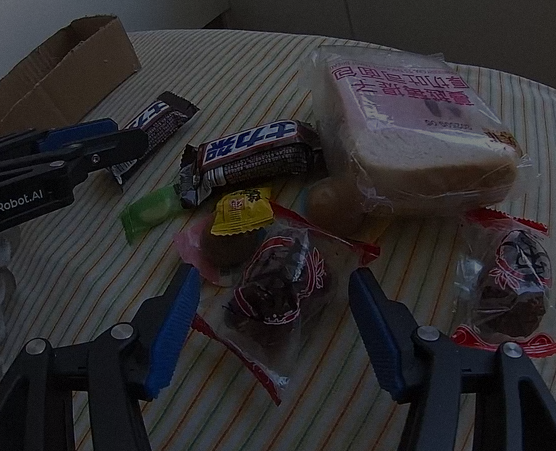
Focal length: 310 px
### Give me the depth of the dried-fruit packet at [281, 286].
0.11 m.

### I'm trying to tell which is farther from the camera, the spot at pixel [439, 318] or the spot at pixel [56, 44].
The spot at pixel [56, 44].

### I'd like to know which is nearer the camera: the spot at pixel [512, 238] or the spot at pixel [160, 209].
The spot at pixel [512, 238].

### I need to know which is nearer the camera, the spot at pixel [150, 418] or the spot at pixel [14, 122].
The spot at pixel [150, 418].

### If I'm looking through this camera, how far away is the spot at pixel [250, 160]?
0.15 m.

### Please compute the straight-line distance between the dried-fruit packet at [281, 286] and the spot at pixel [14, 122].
0.25 m.

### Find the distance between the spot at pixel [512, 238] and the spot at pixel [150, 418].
0.18 m.

